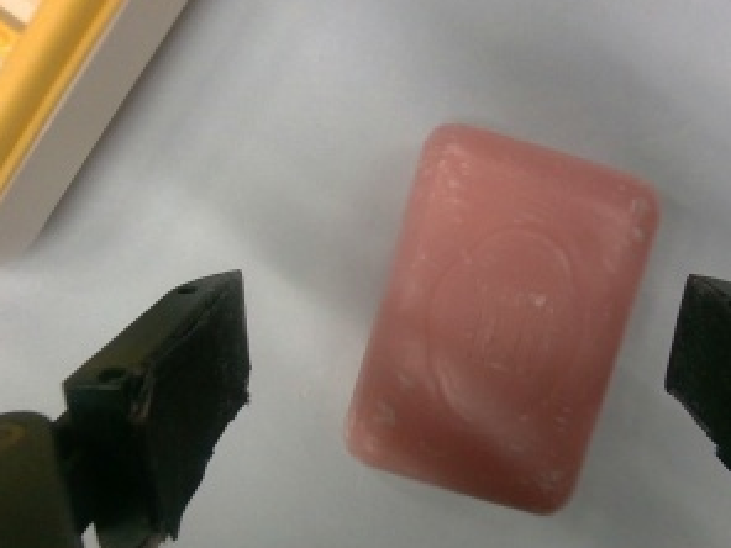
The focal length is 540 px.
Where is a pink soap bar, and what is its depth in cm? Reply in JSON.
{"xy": [529, 225], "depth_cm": 10.9}
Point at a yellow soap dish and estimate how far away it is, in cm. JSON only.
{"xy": [13, 58], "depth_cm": 10.3}
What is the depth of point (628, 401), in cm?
14.1
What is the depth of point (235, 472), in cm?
14.6
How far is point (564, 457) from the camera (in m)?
0.11
